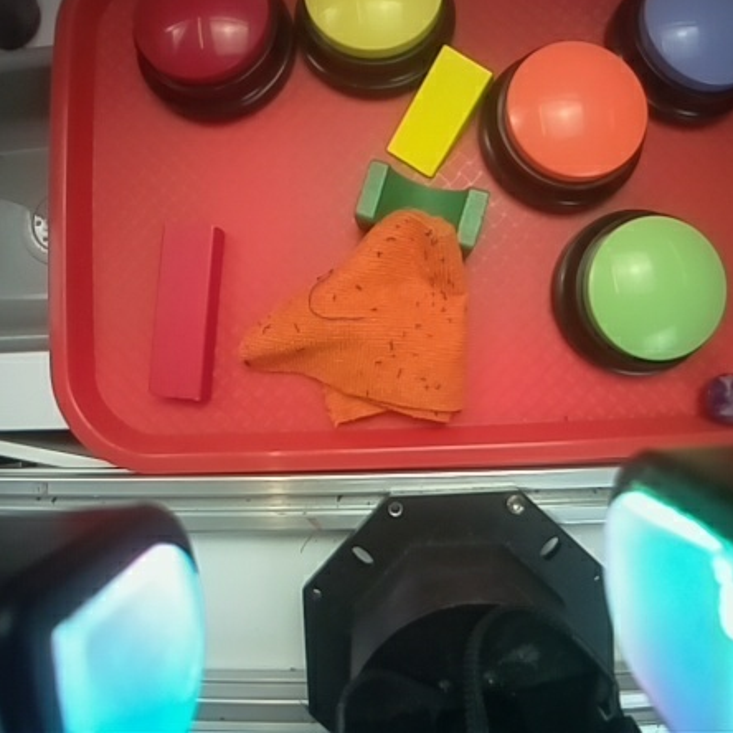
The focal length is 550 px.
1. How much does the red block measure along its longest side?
approx. 9.0 centimetres
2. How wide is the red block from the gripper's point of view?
approx. 3.1 centimetres
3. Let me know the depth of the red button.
approx. 26.0 centimetres
